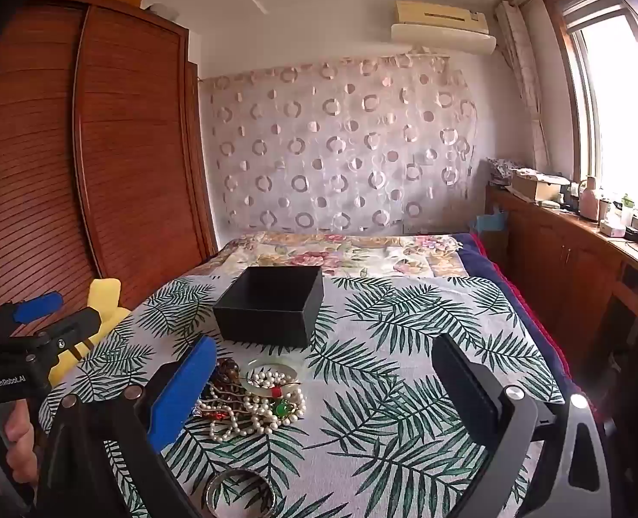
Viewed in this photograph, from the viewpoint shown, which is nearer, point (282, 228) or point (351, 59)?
point (351, 59)

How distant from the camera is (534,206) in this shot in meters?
1.22

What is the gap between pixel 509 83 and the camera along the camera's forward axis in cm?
146.4

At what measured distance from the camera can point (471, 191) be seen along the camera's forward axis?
192.7 centimetres

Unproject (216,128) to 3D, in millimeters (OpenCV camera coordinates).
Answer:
(-938, -1193, 2086)

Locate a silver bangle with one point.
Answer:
[240, 498]

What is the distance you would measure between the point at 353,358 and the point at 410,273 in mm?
878

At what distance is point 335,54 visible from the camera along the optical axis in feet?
5.61

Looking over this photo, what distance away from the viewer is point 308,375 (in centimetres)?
28.4

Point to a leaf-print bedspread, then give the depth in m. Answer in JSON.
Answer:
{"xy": [412, 338], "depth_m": 0.319}

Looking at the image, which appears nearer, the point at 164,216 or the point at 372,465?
the point at 372,465

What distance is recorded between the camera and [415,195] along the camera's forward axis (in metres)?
2.06

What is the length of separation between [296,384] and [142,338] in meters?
0.29

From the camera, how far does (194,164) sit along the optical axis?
1.34 meters

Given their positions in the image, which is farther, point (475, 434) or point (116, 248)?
point (116, 248)

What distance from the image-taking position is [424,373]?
0.26 meters

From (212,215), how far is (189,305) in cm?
217.7

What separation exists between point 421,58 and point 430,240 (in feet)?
5.11

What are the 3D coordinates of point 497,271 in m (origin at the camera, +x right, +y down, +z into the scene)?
(0.809, 0.056, 1.007)

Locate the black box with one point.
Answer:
(270,306)
